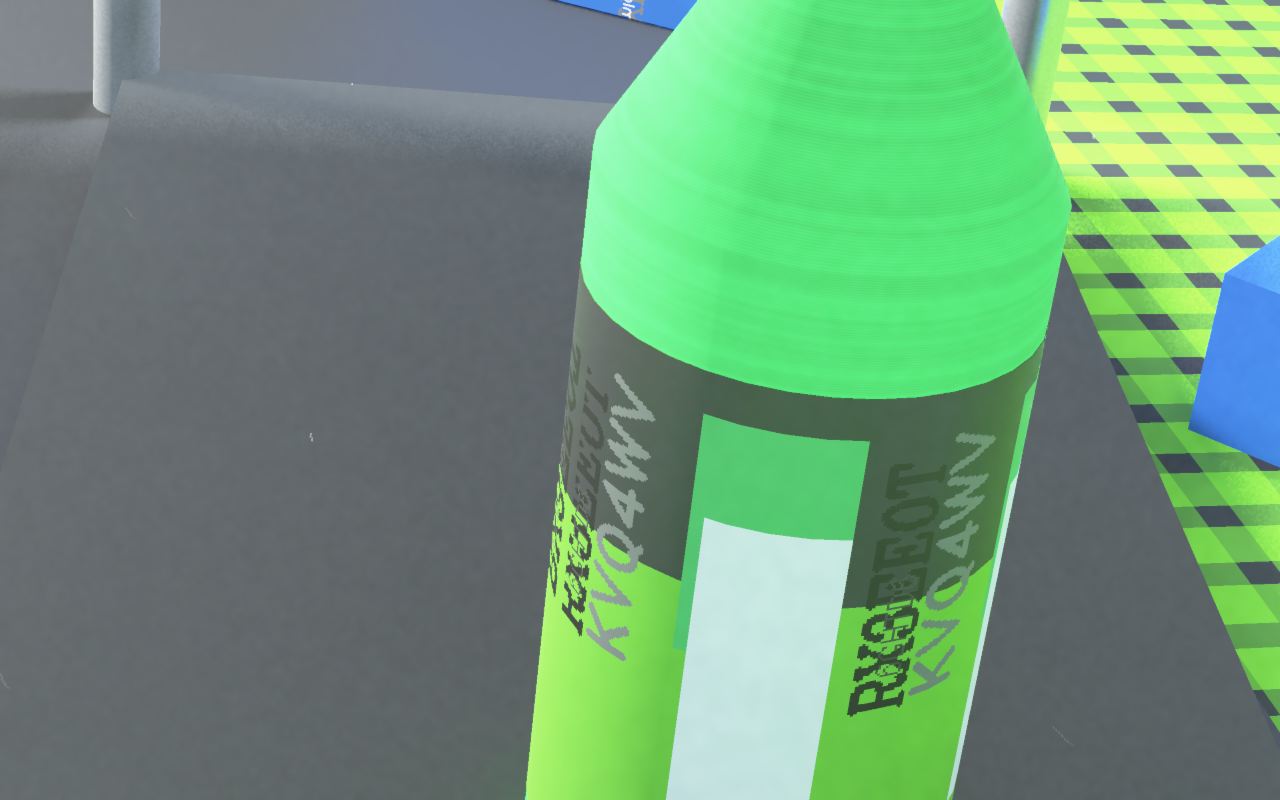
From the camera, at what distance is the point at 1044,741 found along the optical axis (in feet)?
1.530

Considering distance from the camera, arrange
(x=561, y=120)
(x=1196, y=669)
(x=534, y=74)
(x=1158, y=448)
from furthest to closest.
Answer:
(x=534, y=74)
(x=561, y=120)
(x=1158, y=448)
(x=1196, y=669)

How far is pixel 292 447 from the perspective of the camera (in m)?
0.528

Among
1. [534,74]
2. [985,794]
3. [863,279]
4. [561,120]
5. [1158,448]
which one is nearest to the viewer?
[863,279]

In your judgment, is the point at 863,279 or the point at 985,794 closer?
the point at 863,279

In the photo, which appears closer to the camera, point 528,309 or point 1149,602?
point 1149,602

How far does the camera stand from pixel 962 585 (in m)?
0.371

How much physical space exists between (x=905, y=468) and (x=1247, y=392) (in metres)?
0.255

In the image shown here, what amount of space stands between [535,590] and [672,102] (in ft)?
0.540

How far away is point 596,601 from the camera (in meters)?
0.375

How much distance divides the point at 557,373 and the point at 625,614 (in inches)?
7.84

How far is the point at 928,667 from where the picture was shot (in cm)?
37.4

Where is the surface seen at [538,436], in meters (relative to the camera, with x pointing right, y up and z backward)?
(-0.021, -0.008, -0.542)

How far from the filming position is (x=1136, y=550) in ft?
1.729

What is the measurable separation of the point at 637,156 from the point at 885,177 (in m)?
0.035

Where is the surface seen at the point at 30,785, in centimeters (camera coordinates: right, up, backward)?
(-9.9, -6.3, -42.6)

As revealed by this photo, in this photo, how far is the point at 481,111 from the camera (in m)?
0.686

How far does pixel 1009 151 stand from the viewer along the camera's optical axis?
1.132 feet

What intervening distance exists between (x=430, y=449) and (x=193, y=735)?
0.107 m

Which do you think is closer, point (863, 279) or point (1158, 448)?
point (863, 279)

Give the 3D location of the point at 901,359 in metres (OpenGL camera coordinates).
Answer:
(0.034, 0.005, -0.342)

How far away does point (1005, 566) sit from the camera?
0.516 metres

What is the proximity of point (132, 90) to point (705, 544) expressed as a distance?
359mm
